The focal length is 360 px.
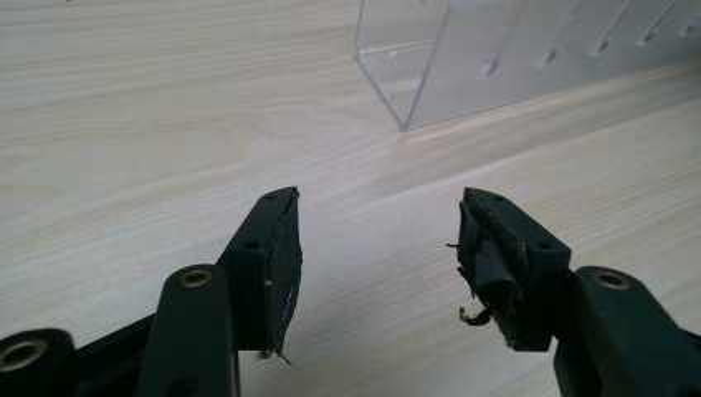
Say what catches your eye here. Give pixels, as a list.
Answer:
- clear plastic rack [463,70]

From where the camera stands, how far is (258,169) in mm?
171

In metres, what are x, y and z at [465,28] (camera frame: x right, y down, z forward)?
(0.047, -0.070, 0.148)

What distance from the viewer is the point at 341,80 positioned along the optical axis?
0.212 m

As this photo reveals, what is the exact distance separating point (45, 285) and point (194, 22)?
17.1cm

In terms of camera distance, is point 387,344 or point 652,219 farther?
point 652,219

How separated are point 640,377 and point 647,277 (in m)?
0.157

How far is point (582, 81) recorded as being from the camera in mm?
231

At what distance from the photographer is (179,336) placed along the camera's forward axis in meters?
0.054

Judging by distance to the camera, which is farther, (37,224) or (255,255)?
(37,224)

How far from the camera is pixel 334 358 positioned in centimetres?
13.1

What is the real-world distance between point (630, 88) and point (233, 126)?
26.2 centimetres

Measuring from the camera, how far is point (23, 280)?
132 millimetres

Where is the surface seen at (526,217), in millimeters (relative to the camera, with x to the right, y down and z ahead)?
(42, 4, 85)

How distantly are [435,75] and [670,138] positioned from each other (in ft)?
0.560

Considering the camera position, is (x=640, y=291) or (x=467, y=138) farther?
(x=467, y=138)

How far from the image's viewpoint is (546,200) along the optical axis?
7.20 inches

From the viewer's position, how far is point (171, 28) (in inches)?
8.63
